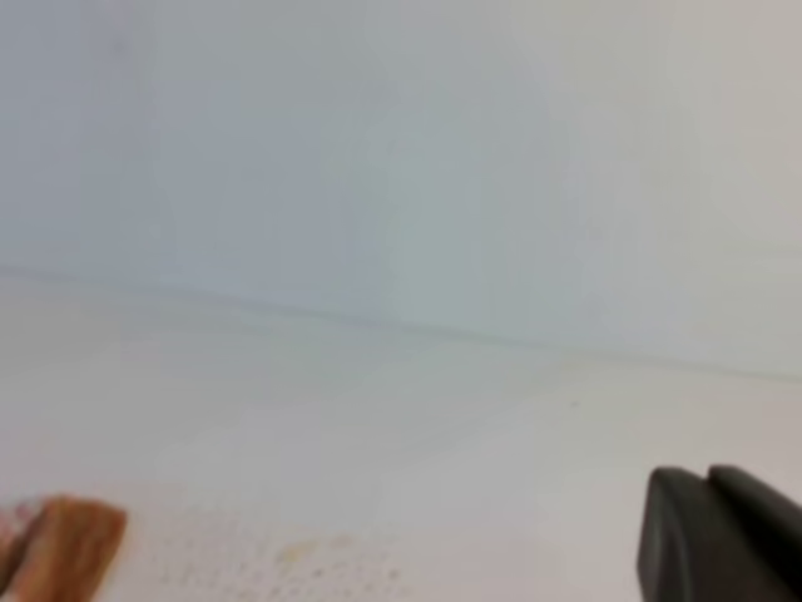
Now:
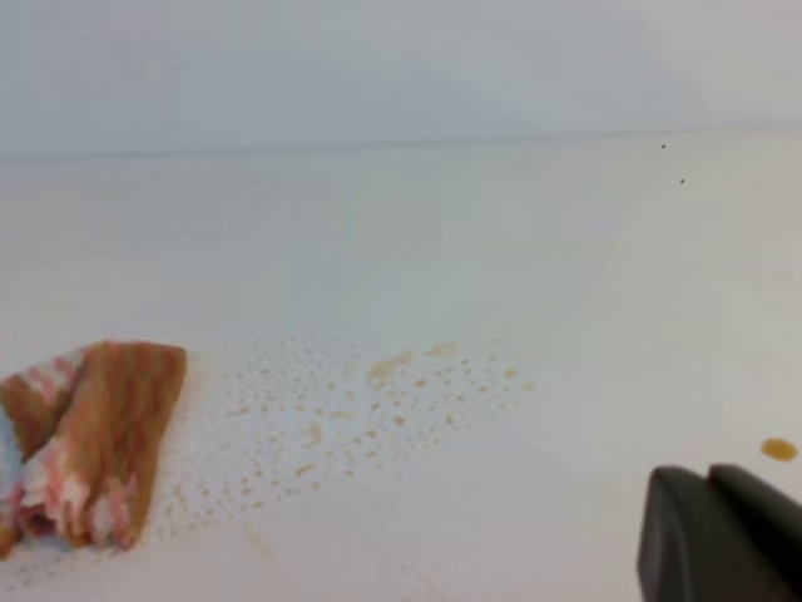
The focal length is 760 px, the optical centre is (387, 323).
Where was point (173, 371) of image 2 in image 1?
[114, 534]
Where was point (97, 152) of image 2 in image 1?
[80, 292]
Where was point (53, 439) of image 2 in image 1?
[6, 594]
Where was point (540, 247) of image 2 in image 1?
[443, 454]
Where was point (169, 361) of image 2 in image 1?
[113, 523]
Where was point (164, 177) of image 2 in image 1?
[136, 328]
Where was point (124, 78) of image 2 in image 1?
[120, 239]
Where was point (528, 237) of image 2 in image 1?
[434, 442]
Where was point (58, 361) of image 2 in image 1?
[19, 509]
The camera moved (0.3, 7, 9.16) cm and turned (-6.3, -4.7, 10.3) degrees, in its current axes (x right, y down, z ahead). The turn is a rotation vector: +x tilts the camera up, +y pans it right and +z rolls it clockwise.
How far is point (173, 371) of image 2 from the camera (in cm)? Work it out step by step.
Same point in image 1: (114, 534)
Lens distortion: small
Corrected for the turn = (114, 534) rotated by (6.3, 4.7, -10.3) degrees = (221, 480)
Shift in y = 480 - 371 = 109 px
Pixels from centre = 480 - 323 = 157 px
Depth = (focal length × move down - pixels from centre × move ahead) / shift = (760 × 7 - 157 × 9.16) / 109 = (5320 - 1438.12) / 109 = 3881.88 / 109 = 35.6 cm
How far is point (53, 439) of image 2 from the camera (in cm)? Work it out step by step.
Same point in image 1: (6, 594)
Lens distortion: small
Corrected for the turn = (6, 594) rotated by (6.3, 4.7, -10.3) degrees = (136, 549)
Shift in y = 549 - 439 = 110 px
Pixels from centre = 549 - 323 = 226 px
Depth = (focal length × move down - pixels from centre × move ahead) / shift = (760 × 7 - 226 × 9.16) / 110 = (5320 - 2070.16) / 110 = 3249.84 / 110 = 29.5 cm
